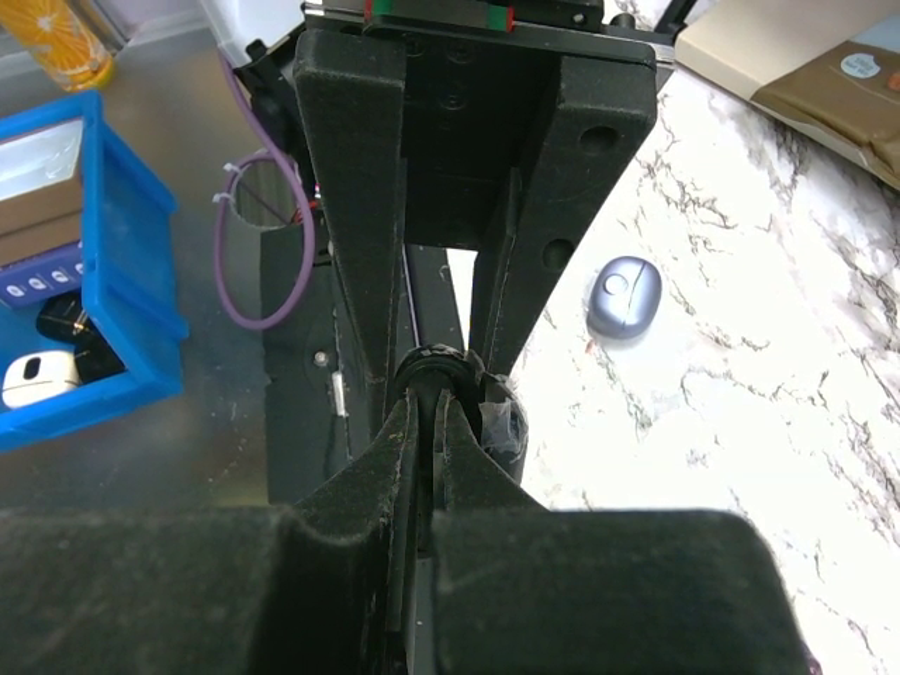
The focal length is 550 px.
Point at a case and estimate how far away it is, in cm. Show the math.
Pixel: (623, 297)
Edge pixels: (610, 338), (637, 258)
Apparent size = sqrt((637 - 610)**2 + (338 - 258)**2) = 84 px
Real size ~ 6.2 cm
Depth = focal length * real size / apparent size = 550 * 6.2 / 84 = 40.6 cm
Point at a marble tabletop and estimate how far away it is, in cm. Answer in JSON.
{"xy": [731, 422], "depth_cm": 37.6}
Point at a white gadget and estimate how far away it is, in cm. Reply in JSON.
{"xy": [31, 380], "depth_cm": 40.5}
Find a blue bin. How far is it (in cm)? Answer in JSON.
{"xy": [134, 211], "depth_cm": 44.3}
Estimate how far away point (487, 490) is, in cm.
8.6
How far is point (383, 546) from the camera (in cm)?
6.7
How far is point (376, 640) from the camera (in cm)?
6.4
